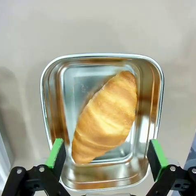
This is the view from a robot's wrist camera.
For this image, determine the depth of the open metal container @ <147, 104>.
Approx. 7.2 inches
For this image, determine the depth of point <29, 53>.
Approx. 7.1 inches
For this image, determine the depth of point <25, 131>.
Approx. 8.3 inches
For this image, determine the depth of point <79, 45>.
Approx. 7.2 inches
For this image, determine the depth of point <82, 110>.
Approx. 8.1 inches
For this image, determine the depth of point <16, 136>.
Approx. 8.4 inches
